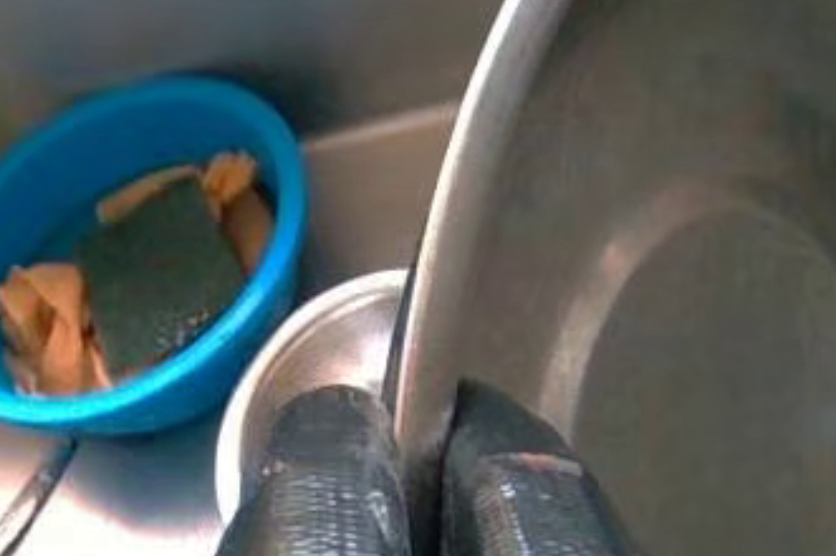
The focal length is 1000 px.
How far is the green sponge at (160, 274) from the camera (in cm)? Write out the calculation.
Physical size ~ 6.1 cm
Edges: (92, 309), (225, 242)
Size in the image = sqrt((225 - 92)**2 + (309 - 242)**2) = 149 px
Distance from the camera = focal length * physical size / size in the image = 1000 * 6.1 / 149 = 40.9 cm
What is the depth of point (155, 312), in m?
0.391
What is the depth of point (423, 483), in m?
0.086
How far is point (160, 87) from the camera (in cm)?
41.6
